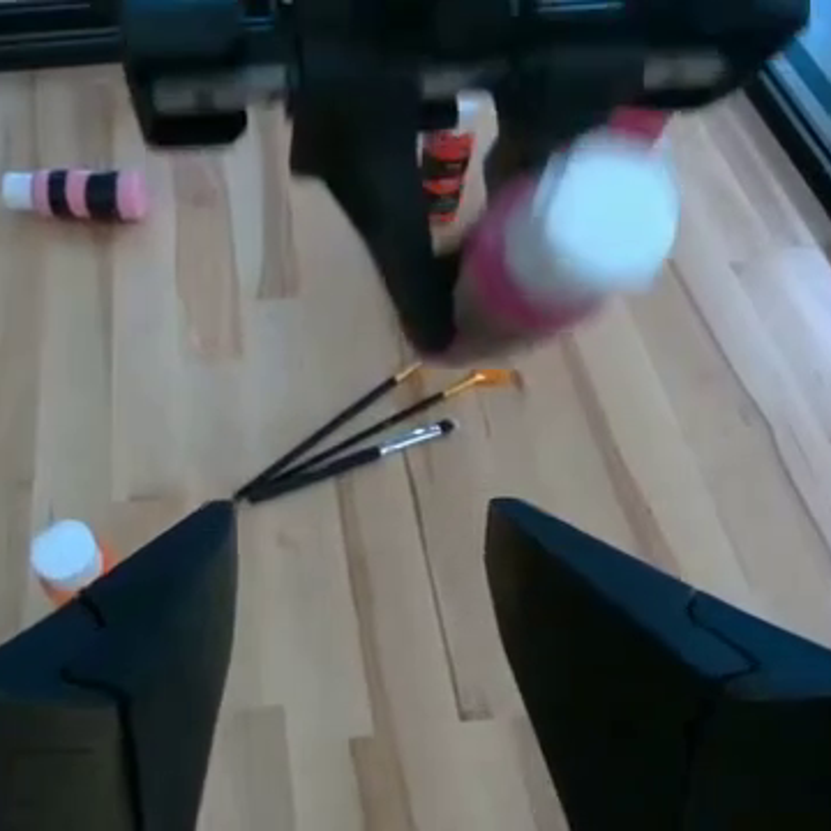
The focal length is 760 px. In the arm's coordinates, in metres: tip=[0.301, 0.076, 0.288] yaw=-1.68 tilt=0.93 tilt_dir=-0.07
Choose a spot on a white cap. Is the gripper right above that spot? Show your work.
White cap: at (63, 550)
Going straight down, the gripper lands at: (364, 782)
Error right in the picture ~ -0.126 m
Error up in the picture ~ 0.079 m
Picture right, in the arm's axes = (cos(yaw), sin(yaw)) = (cos(-1.68), sin(-1.68)) = (-0.109, -0.994)
Picture up, in the arm's axes = (-sin(yaw), cos(yaw)) = (0.994, -0.109)
Move = error right * picture right + error up * picture up = -0.126 * (-0.109, -0.994) + 0.079 * (0.994, -0.109) = (0.092, 0.117) m
New position = tip + move = (0.301, 0.076) + (0.092, 0.117) = (0.393, 0.193) m
Length of the move = sqrt(0.092**2 + 0.117**2) = 0.149 m
Lined up (within 0.02 m)? 0.149 >= 0.02, so no
